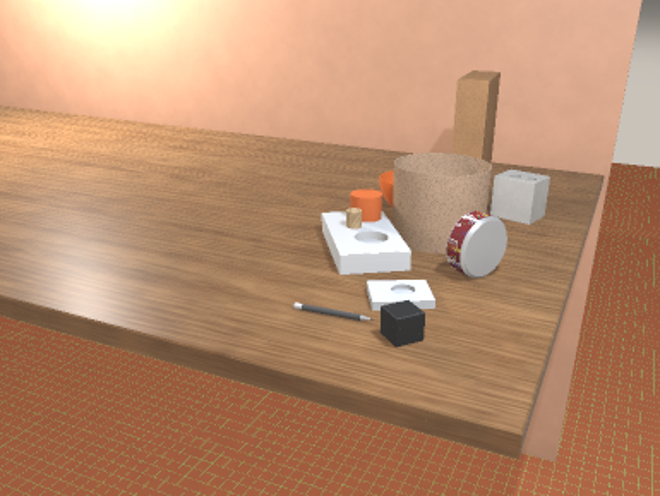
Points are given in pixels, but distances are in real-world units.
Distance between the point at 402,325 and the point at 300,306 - 14.1 centimetres
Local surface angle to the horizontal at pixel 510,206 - 90°
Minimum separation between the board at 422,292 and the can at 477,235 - 4.8 centimetres
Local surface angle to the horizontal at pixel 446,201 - 89°
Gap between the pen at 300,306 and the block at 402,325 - 2.4 centimetres
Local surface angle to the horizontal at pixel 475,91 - 90°
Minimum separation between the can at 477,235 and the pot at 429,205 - 4.8 centimetres
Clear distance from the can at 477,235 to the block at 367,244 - 4.9 centimetres
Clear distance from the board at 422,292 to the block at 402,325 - 4.2 centimetres
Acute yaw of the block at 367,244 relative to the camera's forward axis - 8°
